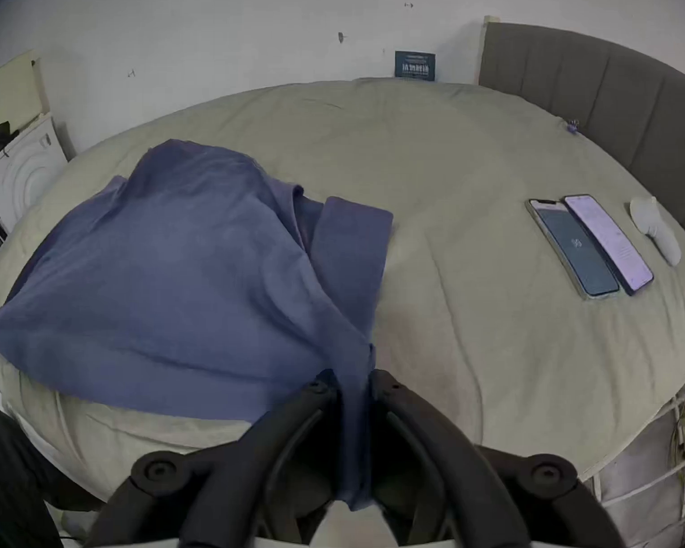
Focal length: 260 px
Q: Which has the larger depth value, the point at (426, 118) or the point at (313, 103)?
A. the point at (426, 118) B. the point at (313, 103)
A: B
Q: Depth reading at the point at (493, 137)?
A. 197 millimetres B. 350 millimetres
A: B
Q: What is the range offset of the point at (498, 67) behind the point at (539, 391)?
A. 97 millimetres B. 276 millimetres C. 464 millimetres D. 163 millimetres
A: C
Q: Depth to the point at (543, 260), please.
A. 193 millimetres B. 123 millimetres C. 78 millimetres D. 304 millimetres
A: A
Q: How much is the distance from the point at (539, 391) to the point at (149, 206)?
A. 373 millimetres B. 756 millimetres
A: A
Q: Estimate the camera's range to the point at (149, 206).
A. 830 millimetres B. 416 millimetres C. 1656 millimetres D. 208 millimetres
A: D
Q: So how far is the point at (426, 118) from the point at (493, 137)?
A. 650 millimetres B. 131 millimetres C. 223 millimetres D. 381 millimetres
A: B
